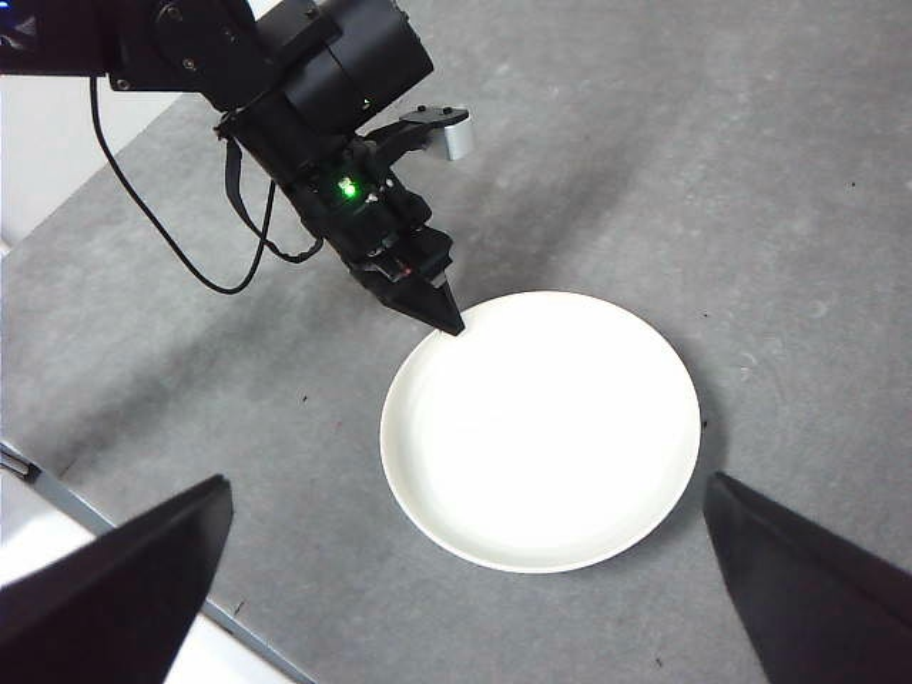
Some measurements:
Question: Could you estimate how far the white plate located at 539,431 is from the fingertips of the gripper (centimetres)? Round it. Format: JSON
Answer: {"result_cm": 32}

